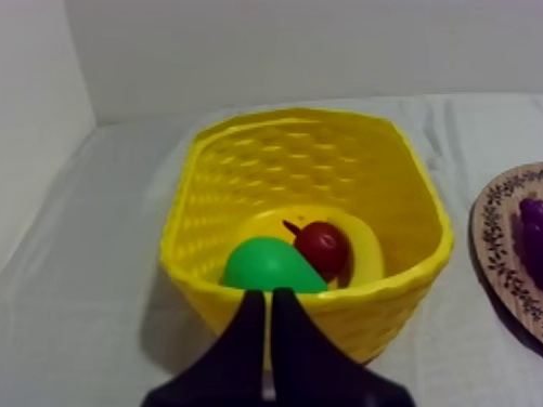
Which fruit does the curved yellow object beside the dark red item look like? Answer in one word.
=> Banana
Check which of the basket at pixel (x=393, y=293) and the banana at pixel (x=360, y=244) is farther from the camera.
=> banana
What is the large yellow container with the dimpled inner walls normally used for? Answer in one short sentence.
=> It is used for holding and carrying things.
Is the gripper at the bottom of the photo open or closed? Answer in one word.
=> Closed
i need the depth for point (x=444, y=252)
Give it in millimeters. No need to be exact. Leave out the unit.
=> 244
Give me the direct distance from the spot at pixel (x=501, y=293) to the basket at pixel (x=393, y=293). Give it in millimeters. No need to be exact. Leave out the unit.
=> 155
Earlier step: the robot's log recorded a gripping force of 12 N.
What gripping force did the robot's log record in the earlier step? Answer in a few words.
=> 12 N
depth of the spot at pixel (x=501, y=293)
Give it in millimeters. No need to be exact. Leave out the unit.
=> 315
